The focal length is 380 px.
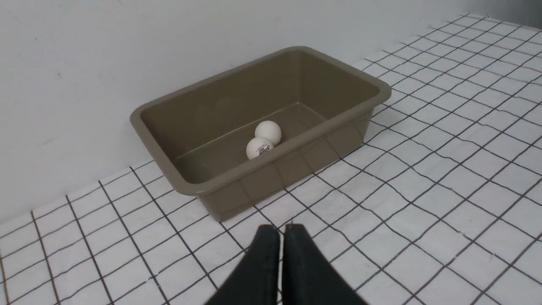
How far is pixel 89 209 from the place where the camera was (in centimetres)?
54.9

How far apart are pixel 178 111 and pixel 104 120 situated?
0.105 m

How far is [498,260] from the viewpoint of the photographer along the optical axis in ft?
1.329

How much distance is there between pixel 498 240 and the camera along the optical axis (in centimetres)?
42.5

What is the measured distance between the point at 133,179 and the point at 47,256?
0.156m

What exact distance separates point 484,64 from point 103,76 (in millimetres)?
702

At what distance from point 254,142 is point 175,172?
0.513 ft

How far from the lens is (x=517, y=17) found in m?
0.937

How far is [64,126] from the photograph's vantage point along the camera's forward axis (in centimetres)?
52.8

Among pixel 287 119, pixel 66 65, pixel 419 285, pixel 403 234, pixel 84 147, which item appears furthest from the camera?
pixel 287 119

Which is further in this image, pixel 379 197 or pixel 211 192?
pixel 379 197

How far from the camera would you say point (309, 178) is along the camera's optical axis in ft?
1.785

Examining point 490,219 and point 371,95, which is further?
point 371,95

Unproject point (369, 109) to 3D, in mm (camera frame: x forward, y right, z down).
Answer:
(499, 127, -63)

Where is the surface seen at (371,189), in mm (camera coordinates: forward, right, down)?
(511, 133, 43)

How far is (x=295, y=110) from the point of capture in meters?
0.680

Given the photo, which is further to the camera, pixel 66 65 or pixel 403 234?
pixel 66 65

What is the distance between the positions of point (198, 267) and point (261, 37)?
0.371 metres

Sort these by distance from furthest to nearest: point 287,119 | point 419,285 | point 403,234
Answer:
point 287,119, point 403,234, point 419,285

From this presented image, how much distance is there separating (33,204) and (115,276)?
0.695 feet

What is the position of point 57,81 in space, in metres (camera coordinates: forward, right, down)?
(0.496, -0.277, -0.097)

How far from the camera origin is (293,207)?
50.0 centimetres

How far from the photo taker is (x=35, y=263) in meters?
0.479
